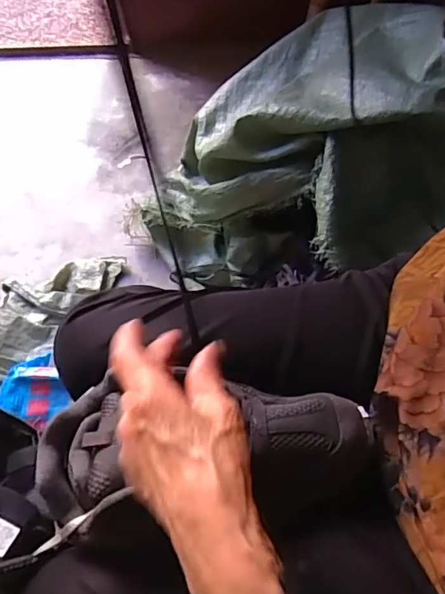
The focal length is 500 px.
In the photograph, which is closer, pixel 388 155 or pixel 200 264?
pixel 388 155

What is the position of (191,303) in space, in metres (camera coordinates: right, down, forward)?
(-0.028, 0.004, 0.467)

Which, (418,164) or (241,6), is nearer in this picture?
(418,164)

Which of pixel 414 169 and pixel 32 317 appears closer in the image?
pixel 414 169

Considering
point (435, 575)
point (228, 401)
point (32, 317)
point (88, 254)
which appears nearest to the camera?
point (228, 401)

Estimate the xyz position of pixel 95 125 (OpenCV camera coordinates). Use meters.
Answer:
(-0.305, -0.418, 1.195)

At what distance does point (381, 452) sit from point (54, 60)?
128.7 cm

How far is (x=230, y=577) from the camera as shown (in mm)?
238

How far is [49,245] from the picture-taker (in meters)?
1.069

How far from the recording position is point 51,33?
145.6 cm

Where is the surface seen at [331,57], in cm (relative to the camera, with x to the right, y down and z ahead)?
(19.8, -43.2, 85.0)

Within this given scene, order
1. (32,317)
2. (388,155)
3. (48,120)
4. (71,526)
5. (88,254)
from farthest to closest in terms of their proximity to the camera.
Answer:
(48,120)
(88,254)
(32,317)
(388,155)
(71,526)

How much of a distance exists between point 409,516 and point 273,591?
0.177 meters

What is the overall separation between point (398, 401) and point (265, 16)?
1.351 metres

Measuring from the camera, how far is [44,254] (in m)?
1.061

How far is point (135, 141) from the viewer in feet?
3.903

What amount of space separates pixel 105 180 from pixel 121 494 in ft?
2.899

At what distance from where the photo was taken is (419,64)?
0.752 metres

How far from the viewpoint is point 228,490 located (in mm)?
256

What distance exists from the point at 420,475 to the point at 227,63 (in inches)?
56.17

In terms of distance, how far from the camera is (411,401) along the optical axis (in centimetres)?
36.1

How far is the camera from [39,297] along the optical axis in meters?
0.938

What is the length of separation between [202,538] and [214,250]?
0.722 metres
